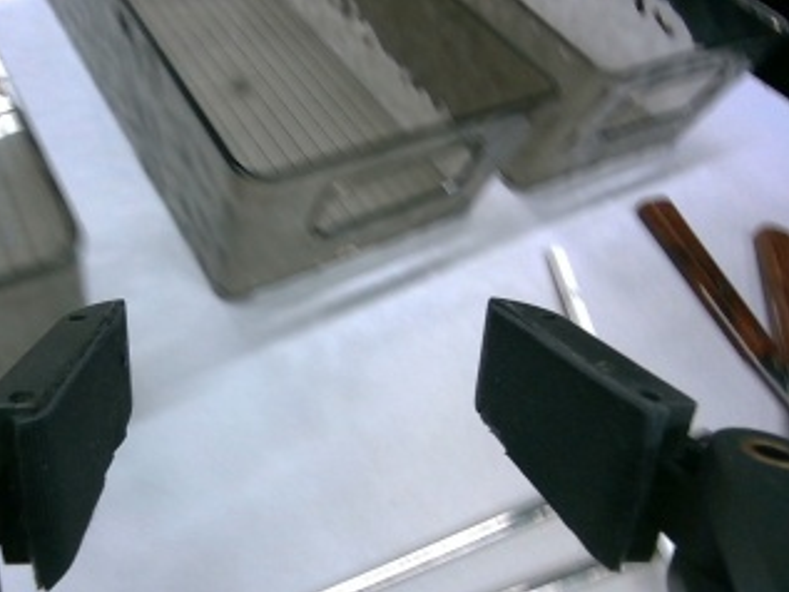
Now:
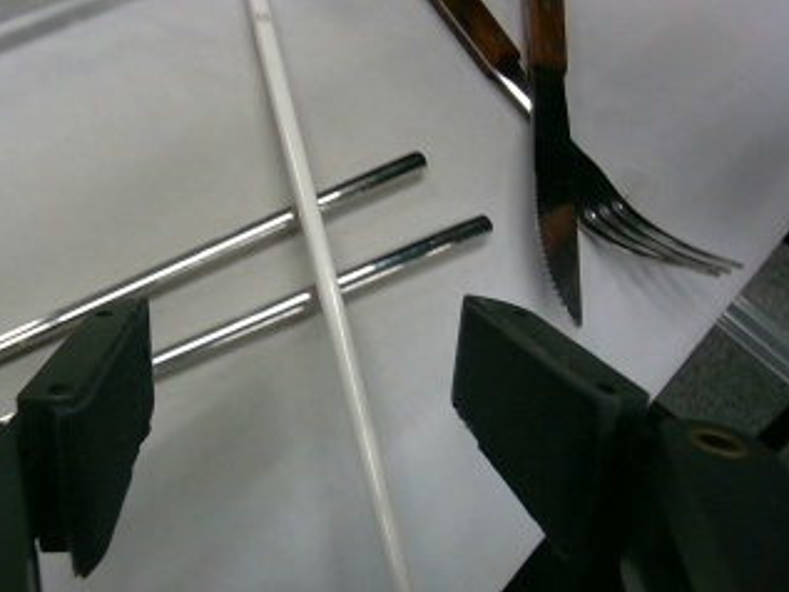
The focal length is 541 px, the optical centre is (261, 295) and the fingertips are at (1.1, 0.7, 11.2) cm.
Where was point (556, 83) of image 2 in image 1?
out of view
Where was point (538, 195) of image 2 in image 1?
out of view
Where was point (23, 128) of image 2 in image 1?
[411, 364]
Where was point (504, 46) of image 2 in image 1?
[762, 338]
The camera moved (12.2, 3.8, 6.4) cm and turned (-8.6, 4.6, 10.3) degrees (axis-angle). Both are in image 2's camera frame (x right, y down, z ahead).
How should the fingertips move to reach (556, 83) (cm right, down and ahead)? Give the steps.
In image 1: out of view, so can't triangulate
Estimated depth ≈ 20.1 cm
Right of the camera ≈ 11.1 cm
Down from the camera ≈ -8.0 cm
Offset = (right, down, depth) - fingertips = (11.1, -8.0, 20.1) - (1.1, 0.7, 11.2) = (10.0, -8.7, 8.9) cm
If I closed now, would that point be between the fingertips? no
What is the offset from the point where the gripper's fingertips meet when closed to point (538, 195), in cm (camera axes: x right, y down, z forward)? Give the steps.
In image 1: out of view, so can't triangulate
Estimated depth ≈ 17.6 cm
Right of the camera = (x - centre x) × depth / focal length = (538 - 261) × 17.6 / 541 = 9.0 cm
Down from the camera = (y - centre y) × depth / focal length = (195 - 295) × 17.6 / 541 = -3.3 cm
Offset = (right, down, depth) - fingertips = (9.0, -3.3, 17.6) - (1.1, 0.7, 11.2) = (7.9, -4.0, 6.4) cm
If I closed now, would that point be between the fingertips? no
